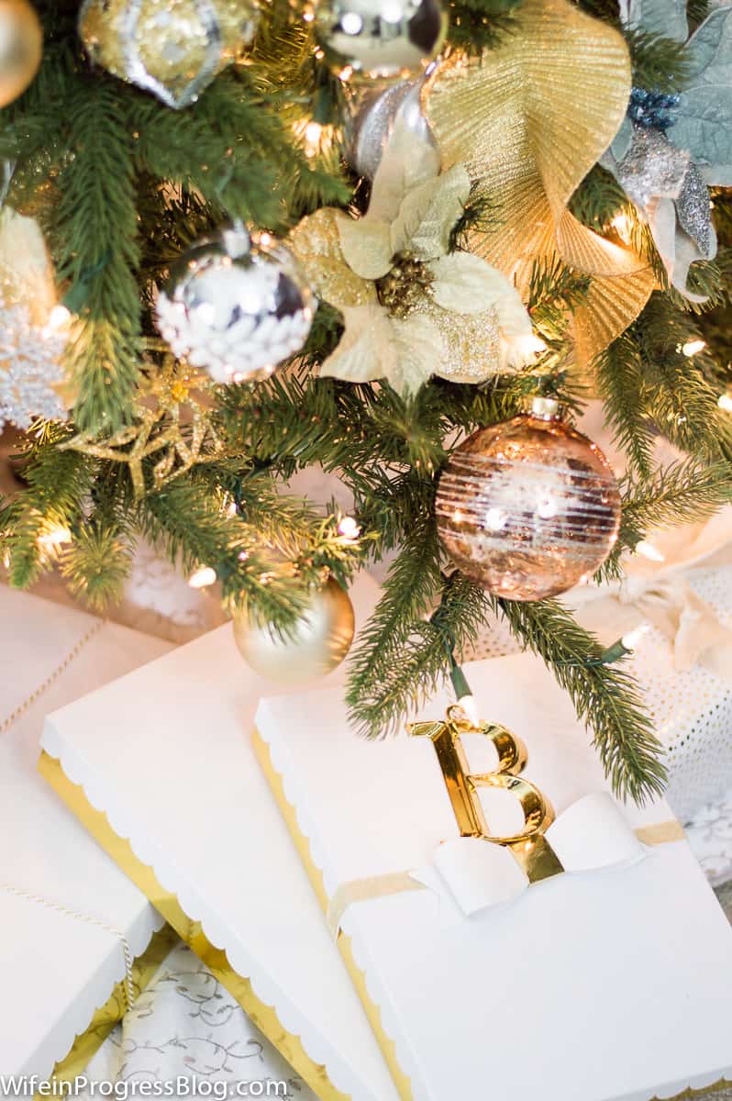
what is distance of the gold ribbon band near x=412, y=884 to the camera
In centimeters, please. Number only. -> 75.2
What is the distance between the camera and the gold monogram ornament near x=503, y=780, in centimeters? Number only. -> 77.3
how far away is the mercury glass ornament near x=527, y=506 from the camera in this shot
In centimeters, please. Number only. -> 69.8
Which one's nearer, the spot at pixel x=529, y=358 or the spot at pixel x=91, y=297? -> spot at pixel x=91, y=297
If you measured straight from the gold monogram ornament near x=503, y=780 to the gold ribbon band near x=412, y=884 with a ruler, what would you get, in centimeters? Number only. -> 7.3
